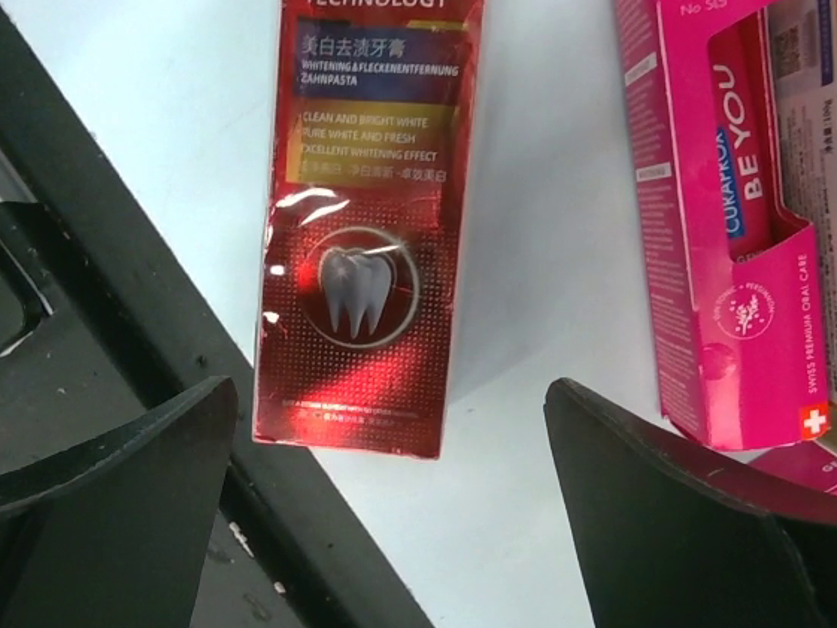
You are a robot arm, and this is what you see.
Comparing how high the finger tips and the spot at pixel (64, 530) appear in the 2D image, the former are higher.
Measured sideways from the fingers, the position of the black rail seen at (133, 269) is 0.097 meters to the left.
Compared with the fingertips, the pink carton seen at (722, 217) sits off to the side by 0.093 meters to the right.
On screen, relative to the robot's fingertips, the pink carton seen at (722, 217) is higher.
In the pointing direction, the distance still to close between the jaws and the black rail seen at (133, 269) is 0.074 meters.
